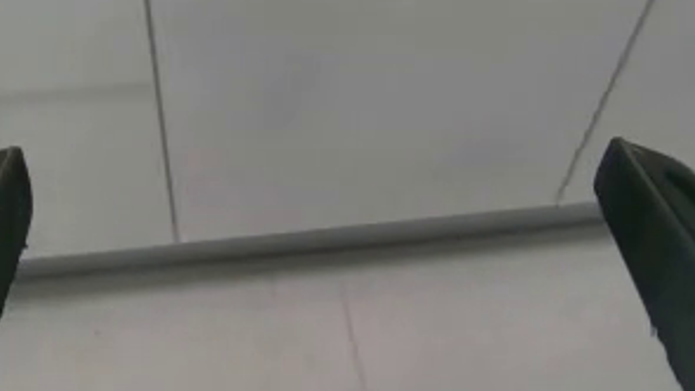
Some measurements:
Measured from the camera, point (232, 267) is 87 centimeters away.
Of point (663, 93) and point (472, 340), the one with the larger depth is point (472, 340).
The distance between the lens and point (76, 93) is 57 centimeters.
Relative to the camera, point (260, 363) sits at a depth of 80 centimeters.
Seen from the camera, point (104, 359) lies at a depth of 77 centimeters.
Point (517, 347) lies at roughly 85 centimeters from the camera.
